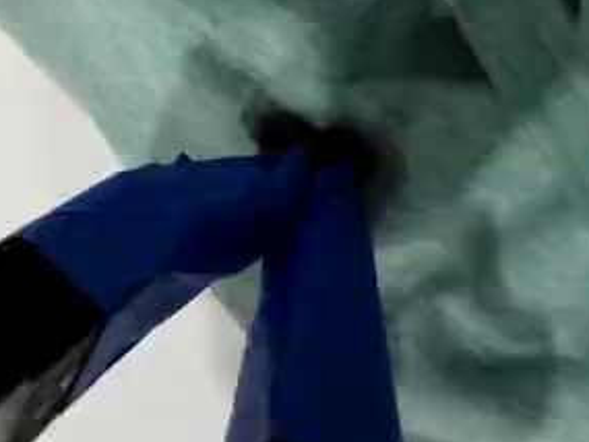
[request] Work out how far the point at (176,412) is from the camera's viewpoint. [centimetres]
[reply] 23.9 centimetres
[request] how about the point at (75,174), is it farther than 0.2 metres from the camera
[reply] yep
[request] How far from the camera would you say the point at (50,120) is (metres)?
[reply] 0.242 metres
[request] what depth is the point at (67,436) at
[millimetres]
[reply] 255 millimetres
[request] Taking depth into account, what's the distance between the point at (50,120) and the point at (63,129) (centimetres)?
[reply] 0.4 centimetres
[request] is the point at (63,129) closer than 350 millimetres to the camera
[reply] yep
